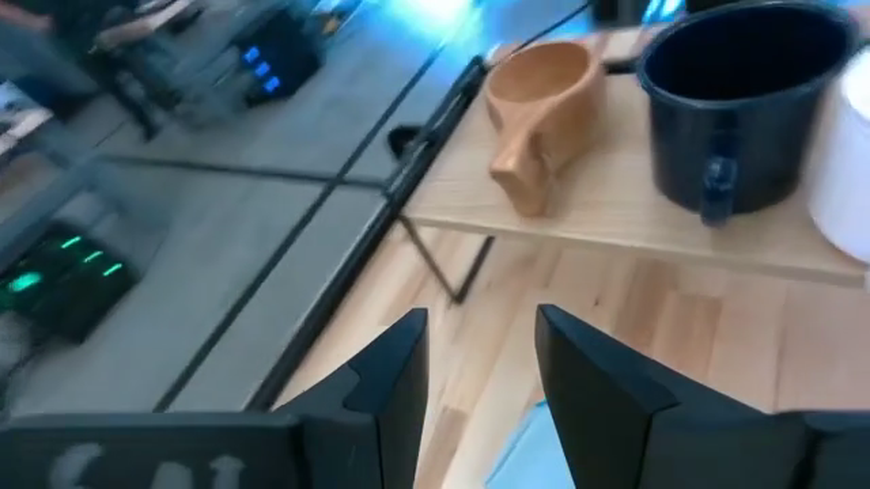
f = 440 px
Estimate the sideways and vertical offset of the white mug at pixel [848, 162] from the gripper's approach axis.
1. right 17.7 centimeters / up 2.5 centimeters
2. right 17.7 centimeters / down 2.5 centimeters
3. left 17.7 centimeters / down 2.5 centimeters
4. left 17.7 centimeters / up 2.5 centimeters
1
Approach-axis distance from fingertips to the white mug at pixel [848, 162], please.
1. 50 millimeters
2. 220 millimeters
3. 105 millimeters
3
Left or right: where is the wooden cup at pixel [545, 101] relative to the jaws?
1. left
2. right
2
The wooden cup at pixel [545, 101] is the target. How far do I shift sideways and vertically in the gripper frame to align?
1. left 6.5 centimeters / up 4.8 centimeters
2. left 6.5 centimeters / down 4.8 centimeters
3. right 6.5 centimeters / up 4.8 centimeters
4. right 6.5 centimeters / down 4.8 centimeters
3
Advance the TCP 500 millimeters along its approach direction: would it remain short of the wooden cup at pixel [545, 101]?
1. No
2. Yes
1
